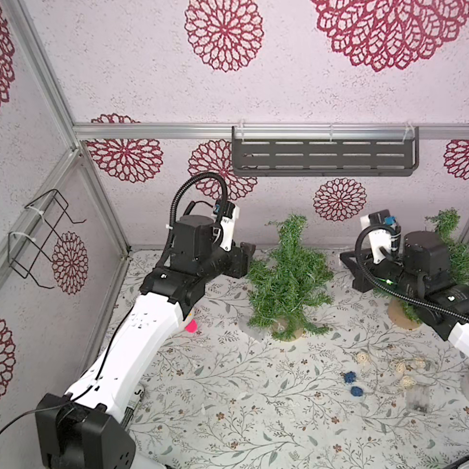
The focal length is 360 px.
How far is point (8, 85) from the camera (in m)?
0.744
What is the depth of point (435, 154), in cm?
102.1
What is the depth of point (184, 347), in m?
0.990
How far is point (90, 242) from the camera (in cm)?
106.4
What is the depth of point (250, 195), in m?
1.129
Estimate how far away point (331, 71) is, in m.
0.848
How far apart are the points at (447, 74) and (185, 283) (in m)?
0.800
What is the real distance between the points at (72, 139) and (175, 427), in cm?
78.3
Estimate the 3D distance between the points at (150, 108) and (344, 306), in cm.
75.7
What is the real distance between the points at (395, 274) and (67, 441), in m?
0.549
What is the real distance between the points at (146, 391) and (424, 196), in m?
0.993
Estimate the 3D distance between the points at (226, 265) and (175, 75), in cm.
51.2
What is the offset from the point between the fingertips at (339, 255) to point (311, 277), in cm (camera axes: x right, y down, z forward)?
-5.0, 4.6, 8.4
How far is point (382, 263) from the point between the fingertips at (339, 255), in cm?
11.4
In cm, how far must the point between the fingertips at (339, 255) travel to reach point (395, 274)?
14.8
